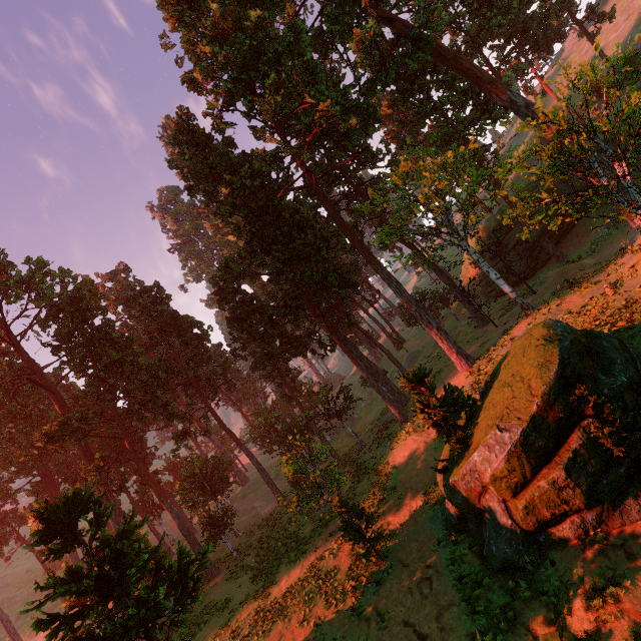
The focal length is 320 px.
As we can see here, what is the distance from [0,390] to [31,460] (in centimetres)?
916

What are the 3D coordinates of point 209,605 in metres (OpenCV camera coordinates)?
(-7.85, 20.21, 22.73)

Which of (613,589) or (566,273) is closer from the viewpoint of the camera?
(613,589)

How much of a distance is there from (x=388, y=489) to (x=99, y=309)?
110ft

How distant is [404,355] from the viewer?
46969 millimetres

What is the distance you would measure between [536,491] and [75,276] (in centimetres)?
4468

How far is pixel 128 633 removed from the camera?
36.0 feet

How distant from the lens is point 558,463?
961 centimetres

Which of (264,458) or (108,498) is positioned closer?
(108,498)

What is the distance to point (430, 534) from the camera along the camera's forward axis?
47.5 ft

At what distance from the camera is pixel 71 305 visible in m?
32.8

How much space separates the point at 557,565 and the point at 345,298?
65.2ft

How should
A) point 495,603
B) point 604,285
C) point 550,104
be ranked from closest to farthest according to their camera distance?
point 495,603
point 604,285
point 550,104

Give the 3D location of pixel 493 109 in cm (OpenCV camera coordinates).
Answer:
(1573, -1919, 2917)

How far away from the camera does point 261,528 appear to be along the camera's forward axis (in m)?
31.1

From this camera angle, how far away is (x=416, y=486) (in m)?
18.5

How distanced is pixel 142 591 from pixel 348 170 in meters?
34.0

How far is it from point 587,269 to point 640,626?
25.6 m

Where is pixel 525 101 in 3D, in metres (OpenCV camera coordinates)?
(15.01, -16.04, 23.48)

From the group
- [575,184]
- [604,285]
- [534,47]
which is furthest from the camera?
[534,47]

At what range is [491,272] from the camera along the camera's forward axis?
26016mm

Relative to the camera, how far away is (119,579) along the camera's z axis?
12.5 m
